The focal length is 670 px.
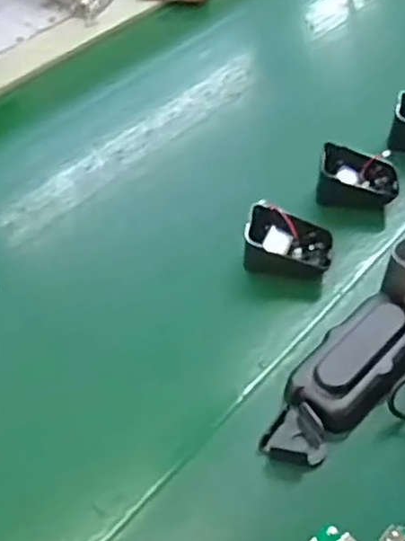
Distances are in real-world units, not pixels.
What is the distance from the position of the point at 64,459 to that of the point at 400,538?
0.73 m

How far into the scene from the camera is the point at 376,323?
436 mm

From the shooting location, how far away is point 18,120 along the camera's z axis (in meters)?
0.73

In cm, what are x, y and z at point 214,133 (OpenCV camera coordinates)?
(1.1, -12.5, 62.1)

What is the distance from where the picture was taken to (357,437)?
41.8cm

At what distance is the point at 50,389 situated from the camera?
1044 millimetres

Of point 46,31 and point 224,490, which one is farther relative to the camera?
point 46,31

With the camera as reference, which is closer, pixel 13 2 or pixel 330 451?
pixel 330 451

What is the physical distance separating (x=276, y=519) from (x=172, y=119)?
1.299ft

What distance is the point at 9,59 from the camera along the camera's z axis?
2.330ft

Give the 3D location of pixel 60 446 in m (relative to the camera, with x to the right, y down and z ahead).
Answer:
(-0.214, 0.267, 1.013)

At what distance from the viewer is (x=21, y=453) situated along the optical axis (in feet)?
3.23

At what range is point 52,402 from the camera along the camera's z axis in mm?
1041

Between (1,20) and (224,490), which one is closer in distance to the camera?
(224,490)

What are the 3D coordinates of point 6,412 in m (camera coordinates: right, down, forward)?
(-0.291, 0.213, 1.004)

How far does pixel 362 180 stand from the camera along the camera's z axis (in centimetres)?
56.2

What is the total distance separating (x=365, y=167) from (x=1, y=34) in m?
0.42

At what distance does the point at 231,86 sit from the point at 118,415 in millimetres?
578

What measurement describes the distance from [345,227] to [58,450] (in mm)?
629

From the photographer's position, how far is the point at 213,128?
624 mm

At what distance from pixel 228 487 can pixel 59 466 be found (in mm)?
673
